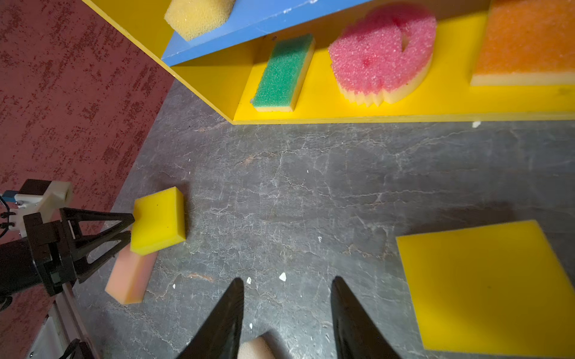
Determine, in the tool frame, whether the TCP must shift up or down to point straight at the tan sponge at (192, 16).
up
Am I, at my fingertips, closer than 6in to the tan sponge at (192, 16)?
no
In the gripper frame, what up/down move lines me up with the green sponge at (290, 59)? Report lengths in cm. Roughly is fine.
10cm up
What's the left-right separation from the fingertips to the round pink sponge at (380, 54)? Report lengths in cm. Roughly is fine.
10cm right
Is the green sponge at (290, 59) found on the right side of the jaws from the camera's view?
yes
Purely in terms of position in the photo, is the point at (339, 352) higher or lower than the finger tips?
lower
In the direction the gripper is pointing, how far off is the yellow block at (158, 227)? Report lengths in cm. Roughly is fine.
roughly 19cm
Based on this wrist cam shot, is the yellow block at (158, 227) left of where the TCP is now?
yes
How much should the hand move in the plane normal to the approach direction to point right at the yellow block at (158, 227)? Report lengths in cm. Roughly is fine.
19cm left, 12cm down
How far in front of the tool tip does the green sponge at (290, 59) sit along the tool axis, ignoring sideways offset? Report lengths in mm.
roughly 277mm
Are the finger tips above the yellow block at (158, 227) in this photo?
no
